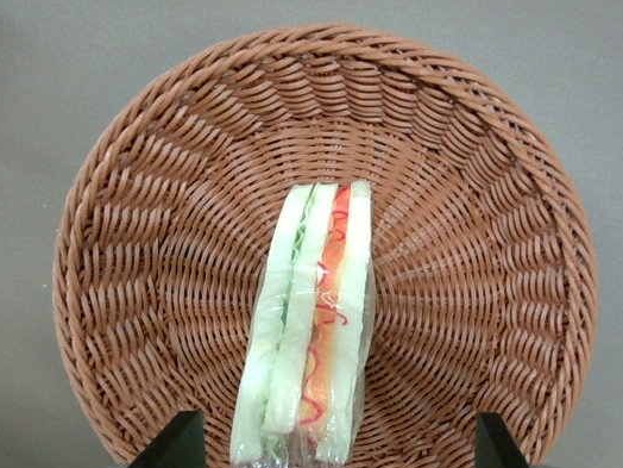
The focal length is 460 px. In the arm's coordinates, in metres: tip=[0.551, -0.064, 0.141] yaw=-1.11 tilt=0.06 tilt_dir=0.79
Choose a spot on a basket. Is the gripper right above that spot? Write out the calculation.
Basket: pixel (482, 242)
Spot straight below the gripper: (349, 390)
Error right in the image ≈ 0.074 m
Error up in the image ≈ 0.057 m
Image right, in the arm's axes = (cos(yaw), sin(yaw)) = (cos(-1.11), sin(-1.11)) = (0.445, -0.896)
Image up, in the arm's axes = (-sin(yaw), cos(yaw)) = (0.896, 0.445)
Move = error right × image right + error up × image up = 0.074 × (0.445, -0.896) + 0.057 × (0.896, 0.445) = (0.084, -0.041) m
Goal = tip + move = (0.551, -0.064) + (0.084, -0.041) = (0.635, -0.105) m
Distance to move = √(0.084² + (-0.041)²) = 0.093 m
Lined up (within 0.02 m)? 0.093 ≥ 0.02, so no
